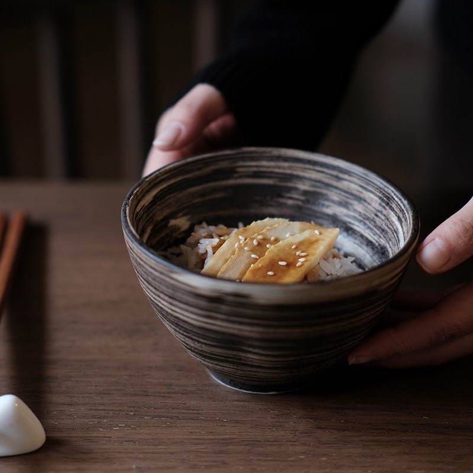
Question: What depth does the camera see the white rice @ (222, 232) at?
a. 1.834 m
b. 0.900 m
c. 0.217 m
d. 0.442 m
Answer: d. 0.442 m

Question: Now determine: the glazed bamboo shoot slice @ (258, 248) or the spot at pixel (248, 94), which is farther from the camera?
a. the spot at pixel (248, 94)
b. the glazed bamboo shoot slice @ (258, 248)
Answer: a. the spot at pixel (248, 94)

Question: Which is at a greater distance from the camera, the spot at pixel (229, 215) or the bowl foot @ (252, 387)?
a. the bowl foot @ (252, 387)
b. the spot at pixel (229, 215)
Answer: b. the spot at pixel (229, 215)

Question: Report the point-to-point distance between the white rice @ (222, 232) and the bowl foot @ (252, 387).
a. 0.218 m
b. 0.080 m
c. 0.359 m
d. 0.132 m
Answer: b. 0.080 m

